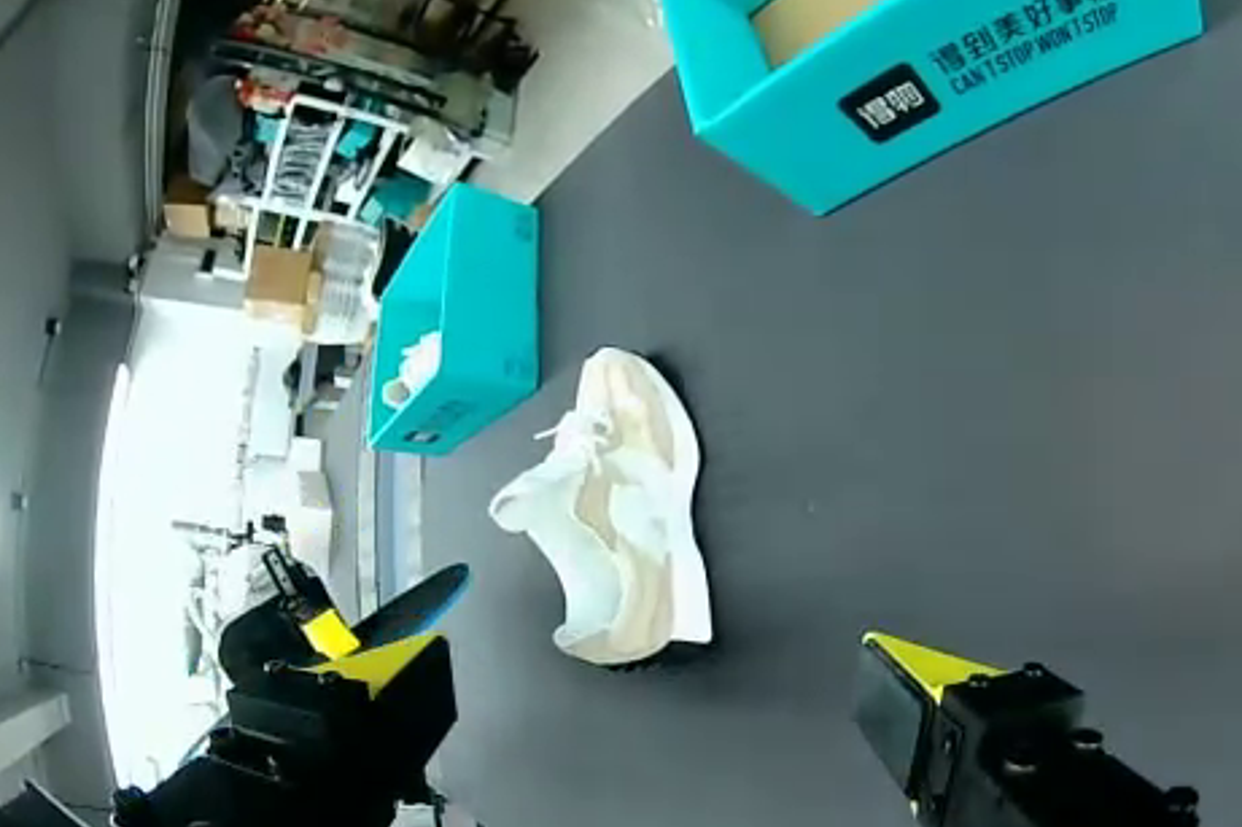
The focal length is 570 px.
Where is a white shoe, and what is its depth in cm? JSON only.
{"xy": [604, 507], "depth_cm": 42.9}
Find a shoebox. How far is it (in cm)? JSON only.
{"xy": [462, 286], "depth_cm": 67.1}
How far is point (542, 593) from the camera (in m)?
0.659
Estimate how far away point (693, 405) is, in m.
0.500
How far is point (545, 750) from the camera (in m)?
0.625
